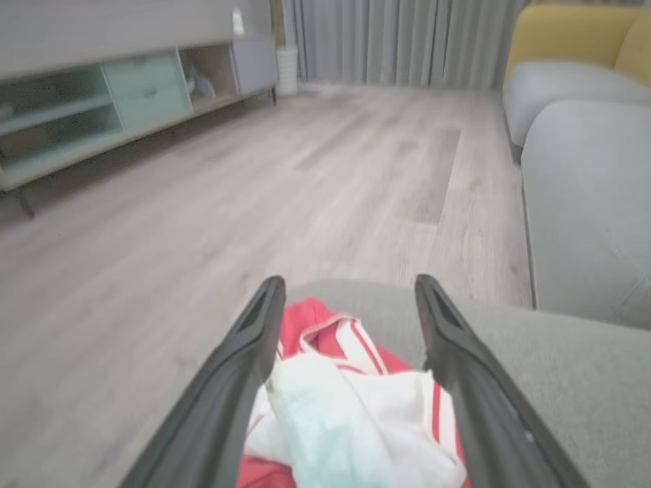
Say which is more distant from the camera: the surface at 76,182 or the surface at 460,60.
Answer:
The surface at 460,60
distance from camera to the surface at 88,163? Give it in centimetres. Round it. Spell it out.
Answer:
One hundred eighty-five centimetres
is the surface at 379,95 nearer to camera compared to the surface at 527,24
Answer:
Nope
